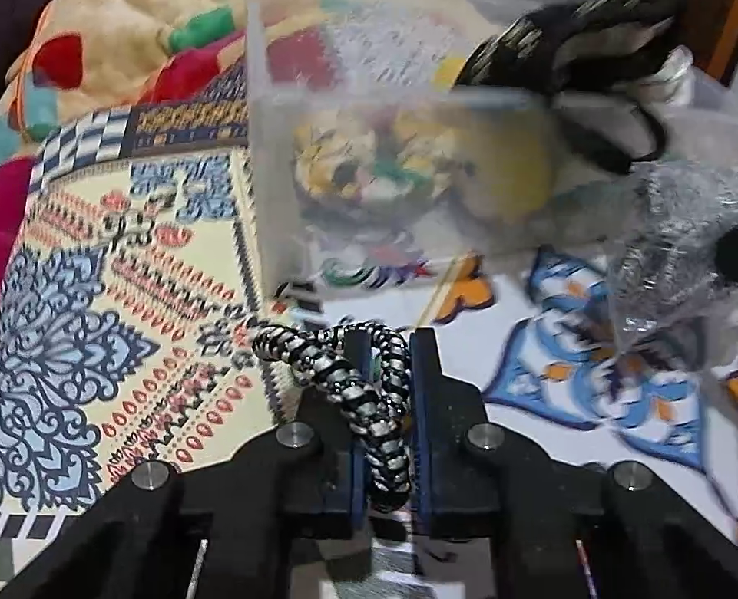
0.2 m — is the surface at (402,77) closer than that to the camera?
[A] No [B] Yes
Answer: A
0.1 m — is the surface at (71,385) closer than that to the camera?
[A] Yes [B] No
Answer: B
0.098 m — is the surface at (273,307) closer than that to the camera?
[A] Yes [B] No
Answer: B
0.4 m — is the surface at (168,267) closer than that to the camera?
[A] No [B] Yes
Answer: B
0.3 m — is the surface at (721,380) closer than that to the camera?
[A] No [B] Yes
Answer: B
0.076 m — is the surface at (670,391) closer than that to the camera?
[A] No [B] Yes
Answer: A
